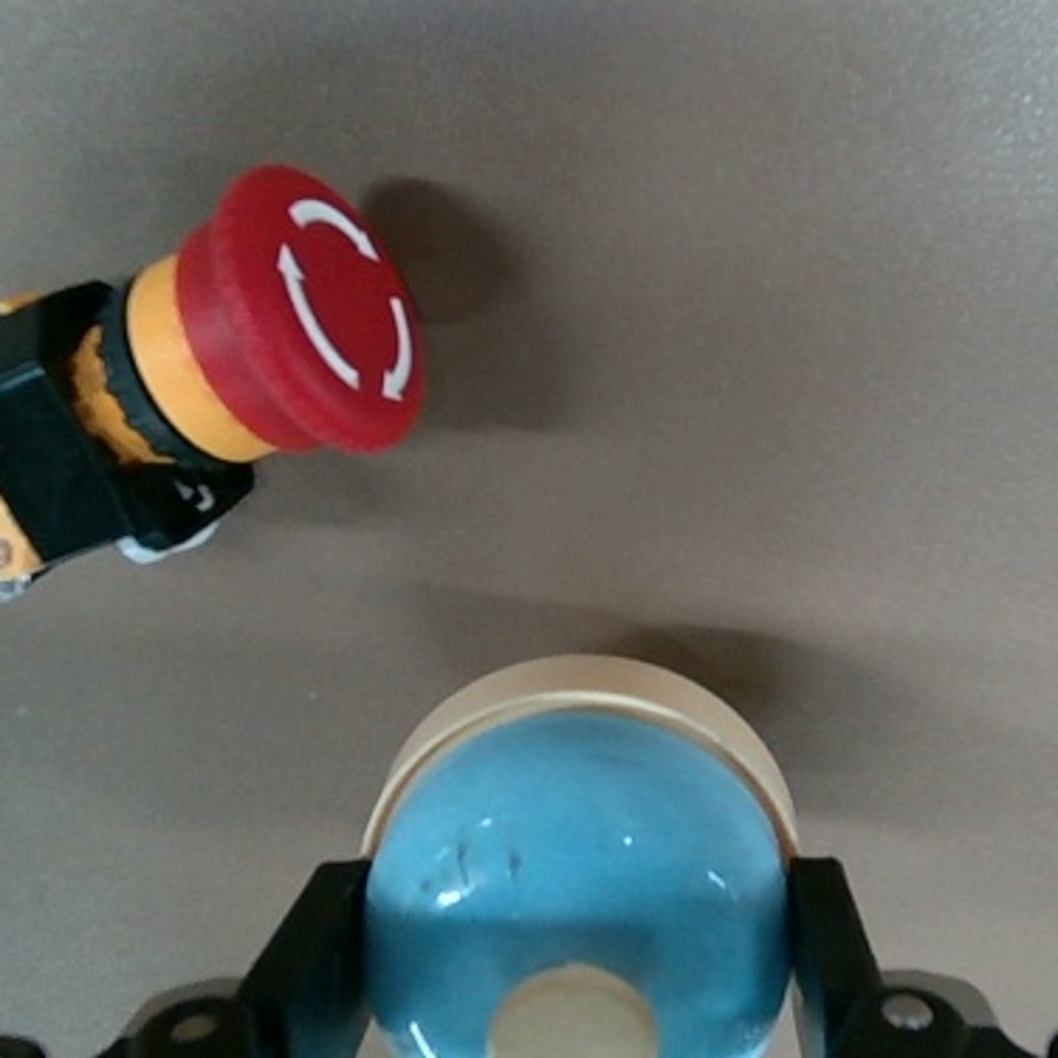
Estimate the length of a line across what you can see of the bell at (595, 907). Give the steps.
Real size ~ 5.5 cm
Opposite edges: (365, 907), (788, 907)
Apparent size = 788 - 365 = 423 px
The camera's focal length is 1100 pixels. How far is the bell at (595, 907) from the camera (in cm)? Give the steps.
Depth = focal length * real size / apparent size = 1100 * 5.5 / 423 = 14.3 cm
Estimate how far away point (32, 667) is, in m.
0.191
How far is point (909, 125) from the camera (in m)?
0.143
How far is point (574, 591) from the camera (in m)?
0.173
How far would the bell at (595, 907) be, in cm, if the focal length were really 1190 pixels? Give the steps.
Depth = focal length * real size / apparent size = 1190 * 5.5 / 423 = 15.5 cm
